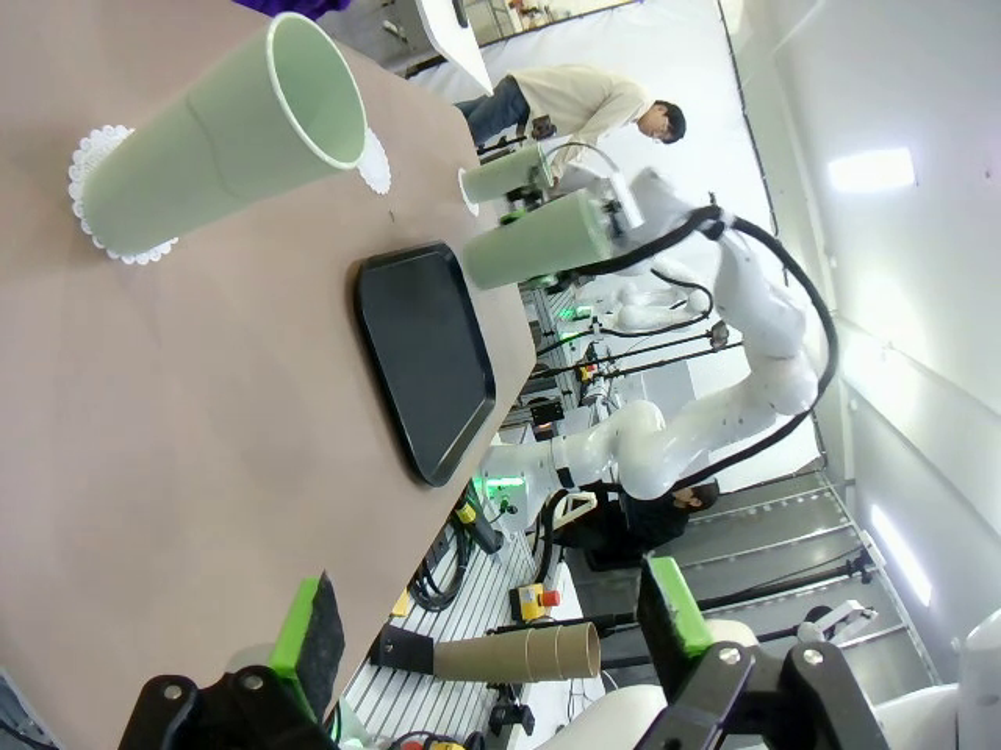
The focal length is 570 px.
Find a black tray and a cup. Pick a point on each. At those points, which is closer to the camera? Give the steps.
Black tray: pixel (418, 324), depth ≈ 68.0 cm
Cup: pixel (269, 124), depth ≈ 21.1 cm
Compare the depths: 21.1 < 68.0
Closer to the camera: cup
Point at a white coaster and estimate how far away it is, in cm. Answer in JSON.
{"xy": [102, 141], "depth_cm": 26.9}
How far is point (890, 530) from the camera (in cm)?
344.8
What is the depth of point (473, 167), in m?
1.110
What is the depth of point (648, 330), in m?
2.846
